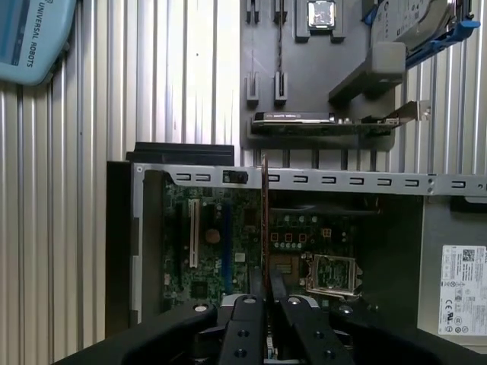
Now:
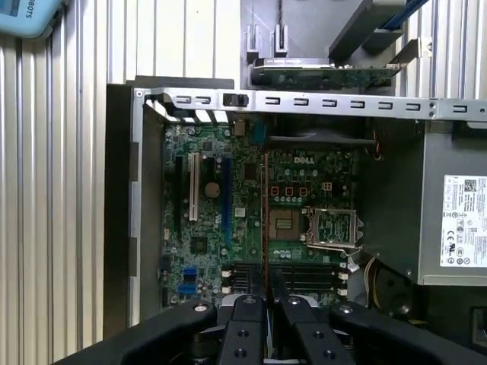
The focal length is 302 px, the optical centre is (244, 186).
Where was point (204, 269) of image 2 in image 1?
hidden
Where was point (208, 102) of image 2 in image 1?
[208, 179]
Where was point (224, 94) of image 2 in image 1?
[224, 171]
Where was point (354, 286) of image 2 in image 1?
hidden
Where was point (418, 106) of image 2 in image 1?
[416, 182]
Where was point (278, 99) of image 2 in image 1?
[277, 177]
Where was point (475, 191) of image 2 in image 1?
[473, 260]
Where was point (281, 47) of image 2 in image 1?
[281, 95]
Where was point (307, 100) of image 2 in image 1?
[306, 177]
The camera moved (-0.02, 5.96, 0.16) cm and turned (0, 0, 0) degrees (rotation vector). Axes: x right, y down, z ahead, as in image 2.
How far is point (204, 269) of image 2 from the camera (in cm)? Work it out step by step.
In image 1: hidden, so can't triangulate
Depth by eye ≈ 39.5 cm
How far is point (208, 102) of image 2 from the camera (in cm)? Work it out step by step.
In image 1: (208, 179)
Lens distortion: small
Without the rotation = (208, 179) rotated by (0, 0, 0) degrees = (208, 179)
Disparity in y = 179 − 102 = 77 px
Pixels from centre = 179 − 186 = -7 px
Depth = (focal length × move down − pixels from centre × move ahead) / disparity = (302 × 5.96 − (-7) × 0.16) / 77 = (1799.92 − (-1.12)) / 77 = 1801.04 / 77 = 23.4 cm
